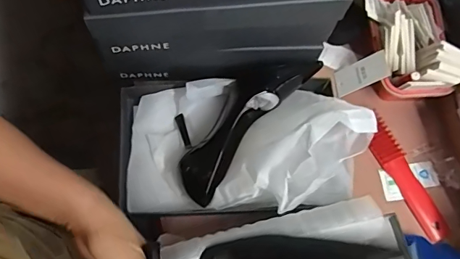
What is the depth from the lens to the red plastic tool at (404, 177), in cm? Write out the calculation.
Edges: (375, 133), (445, 240)
Actual size parallel to the image plane ~ 17.7 cm
Size in the image = sqrt((445 - 375)**2 + (240 - 133)**2) = 128 px
Focal length ~ 410 px
Distance from the camera = focal length * actual size / size in the image = 410 * 17.7 / 128 = 56.7 cm
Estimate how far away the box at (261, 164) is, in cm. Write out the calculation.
Edges: (121, 135), (375, 132)
Actual size parallel to the image plane ~ 32.8 cm
Size in the image = sqrt((375 - 121)**2 + (135 - 132)**2) = 254 px
Distance from the camera = focal length * actual size / size in the image = 410 * 32.8 / 254 = 52.9 cm
